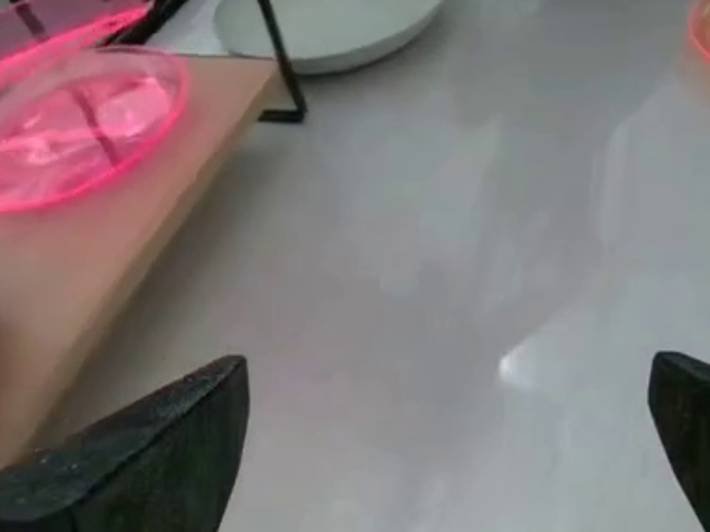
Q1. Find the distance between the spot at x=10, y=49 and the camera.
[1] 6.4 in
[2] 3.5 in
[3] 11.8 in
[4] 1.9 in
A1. 3

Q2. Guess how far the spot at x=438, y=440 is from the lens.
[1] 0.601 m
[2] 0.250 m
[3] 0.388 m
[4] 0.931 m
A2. 2

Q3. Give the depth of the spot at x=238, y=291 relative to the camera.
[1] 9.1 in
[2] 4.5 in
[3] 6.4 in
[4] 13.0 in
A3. 4

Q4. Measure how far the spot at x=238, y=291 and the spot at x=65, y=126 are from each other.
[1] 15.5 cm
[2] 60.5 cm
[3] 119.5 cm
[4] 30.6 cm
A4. 1

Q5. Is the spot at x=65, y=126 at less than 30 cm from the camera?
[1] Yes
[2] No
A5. 2

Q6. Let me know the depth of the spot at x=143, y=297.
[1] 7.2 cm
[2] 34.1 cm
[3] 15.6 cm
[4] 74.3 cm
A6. 2

